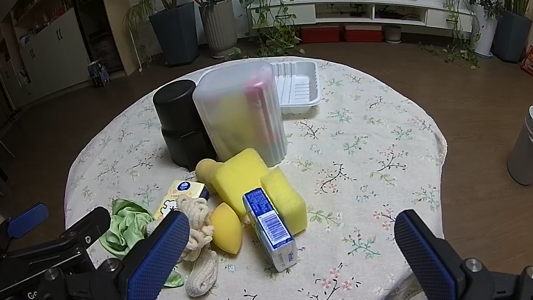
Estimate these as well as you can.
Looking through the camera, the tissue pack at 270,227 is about 0.220 m away.
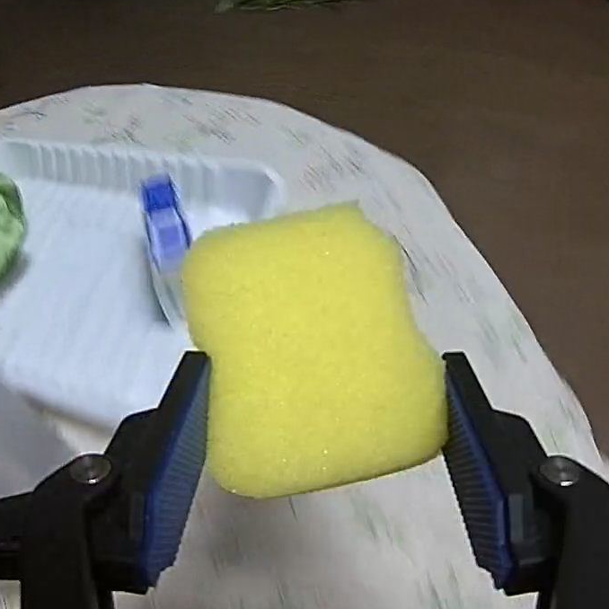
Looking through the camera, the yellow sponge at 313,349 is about 0.116 m away.
